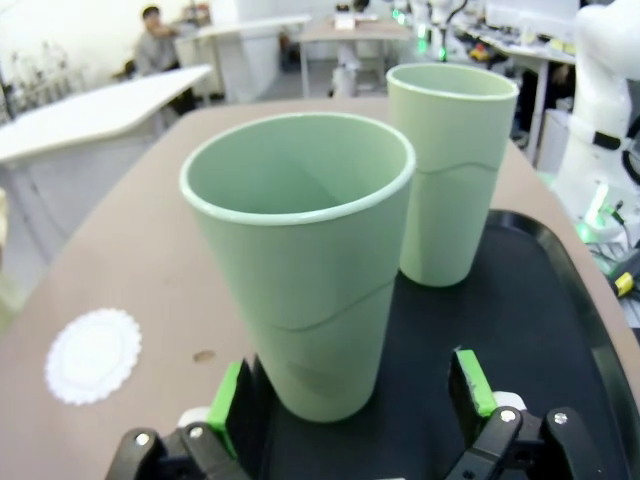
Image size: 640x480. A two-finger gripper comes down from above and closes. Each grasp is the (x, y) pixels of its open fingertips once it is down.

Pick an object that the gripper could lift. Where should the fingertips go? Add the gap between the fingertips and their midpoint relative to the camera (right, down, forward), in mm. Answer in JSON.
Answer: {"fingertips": [[186, 265], [427, 253]], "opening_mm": 90, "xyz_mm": [-6, 5, 131]}

